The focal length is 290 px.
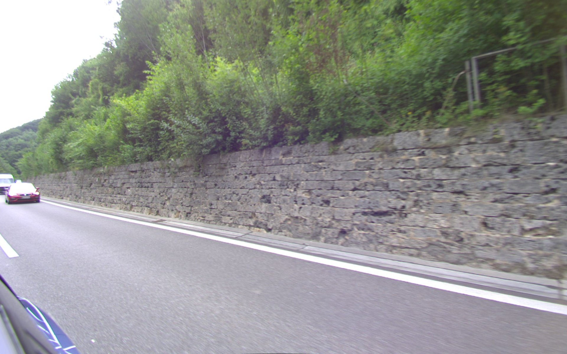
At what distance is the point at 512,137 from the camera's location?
4.63 m

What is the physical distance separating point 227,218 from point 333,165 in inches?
147

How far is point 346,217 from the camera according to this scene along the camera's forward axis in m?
6.14

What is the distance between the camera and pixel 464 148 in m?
5.03

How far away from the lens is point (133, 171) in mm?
14371

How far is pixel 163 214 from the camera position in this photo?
1131 centimetres

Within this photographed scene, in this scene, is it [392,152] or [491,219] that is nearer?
[491,219]

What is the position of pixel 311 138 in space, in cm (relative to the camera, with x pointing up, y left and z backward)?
(93, -82, -757)

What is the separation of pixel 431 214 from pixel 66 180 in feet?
90.2

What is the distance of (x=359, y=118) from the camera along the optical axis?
7.05 meters

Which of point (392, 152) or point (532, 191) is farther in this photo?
point (392, 152)

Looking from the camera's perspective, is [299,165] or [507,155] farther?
[299,165]

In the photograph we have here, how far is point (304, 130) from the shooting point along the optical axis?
7693 millimetres

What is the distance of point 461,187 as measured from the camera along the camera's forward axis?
16.2 feet

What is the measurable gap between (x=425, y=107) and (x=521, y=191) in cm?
234

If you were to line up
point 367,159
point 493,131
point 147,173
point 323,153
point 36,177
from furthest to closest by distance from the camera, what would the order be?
1. point 36,177
2. point 147,173
3. point 323,153
4. point 367,159
5. point 493,131

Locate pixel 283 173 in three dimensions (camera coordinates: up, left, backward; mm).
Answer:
(66, -111, -7617)

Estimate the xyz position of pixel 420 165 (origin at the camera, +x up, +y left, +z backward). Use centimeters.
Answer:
(19, -263, -546)

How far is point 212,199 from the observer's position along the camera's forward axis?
9369 millimetres

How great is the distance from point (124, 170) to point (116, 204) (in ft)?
5.54

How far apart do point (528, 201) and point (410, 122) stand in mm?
2341

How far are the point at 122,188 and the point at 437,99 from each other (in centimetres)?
1455

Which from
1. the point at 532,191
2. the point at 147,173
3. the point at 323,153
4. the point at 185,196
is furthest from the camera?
the point at 147,173
